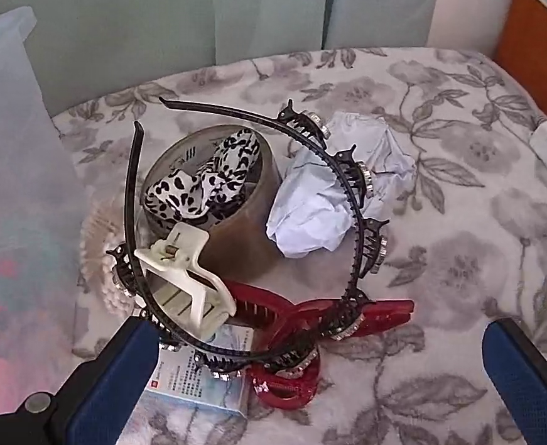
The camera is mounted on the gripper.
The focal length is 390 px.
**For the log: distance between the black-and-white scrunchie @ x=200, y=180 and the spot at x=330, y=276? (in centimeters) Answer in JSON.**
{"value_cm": 9.9}

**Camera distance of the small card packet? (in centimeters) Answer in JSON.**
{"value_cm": 17.7}

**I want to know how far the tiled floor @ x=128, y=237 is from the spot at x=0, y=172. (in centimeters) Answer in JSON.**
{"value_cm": null}

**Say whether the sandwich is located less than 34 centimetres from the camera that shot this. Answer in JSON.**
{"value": null}

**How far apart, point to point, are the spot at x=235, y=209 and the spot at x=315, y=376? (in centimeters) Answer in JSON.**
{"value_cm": 9.3}

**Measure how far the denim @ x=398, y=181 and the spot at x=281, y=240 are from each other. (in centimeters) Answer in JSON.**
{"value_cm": null}

